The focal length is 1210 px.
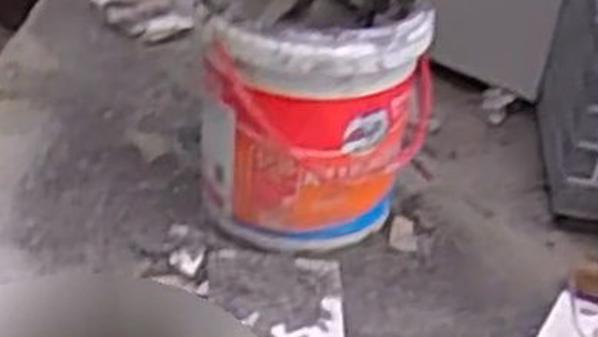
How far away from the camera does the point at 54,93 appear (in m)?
2.001

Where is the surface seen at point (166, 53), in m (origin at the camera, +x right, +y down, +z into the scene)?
(-0.244, -0.212, 2.223)

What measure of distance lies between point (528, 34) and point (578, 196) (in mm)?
385

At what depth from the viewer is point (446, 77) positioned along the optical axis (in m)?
2.274

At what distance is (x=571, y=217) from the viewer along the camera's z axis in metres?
1.918

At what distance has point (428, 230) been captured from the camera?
185.0 centimetres

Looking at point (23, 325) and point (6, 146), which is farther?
point (6, 146)

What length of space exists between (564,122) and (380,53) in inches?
19.76

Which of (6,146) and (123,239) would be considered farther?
(6,146)

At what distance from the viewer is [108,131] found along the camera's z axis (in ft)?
6.291

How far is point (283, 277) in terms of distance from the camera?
5.367 ft

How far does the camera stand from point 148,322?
1583mm

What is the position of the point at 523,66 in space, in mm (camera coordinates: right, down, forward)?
(401, -181, 2192)

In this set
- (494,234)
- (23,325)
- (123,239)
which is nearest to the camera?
(23,325)

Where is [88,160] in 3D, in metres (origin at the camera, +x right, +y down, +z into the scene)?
(-0.323, -0.012, 1.839)

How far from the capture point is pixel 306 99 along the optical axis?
1.555 meters

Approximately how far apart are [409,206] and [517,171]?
0.265 m

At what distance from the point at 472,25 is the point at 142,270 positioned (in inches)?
34.06

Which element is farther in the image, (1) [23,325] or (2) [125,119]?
(2) [125,119]

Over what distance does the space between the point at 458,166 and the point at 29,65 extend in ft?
2.479

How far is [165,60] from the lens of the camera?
2.218 m

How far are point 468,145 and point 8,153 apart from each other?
0.782 metres

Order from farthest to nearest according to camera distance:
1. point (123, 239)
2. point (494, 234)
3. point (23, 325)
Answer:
1. point (494, 234)
2. point (123, 239)
3. point (23, 325)
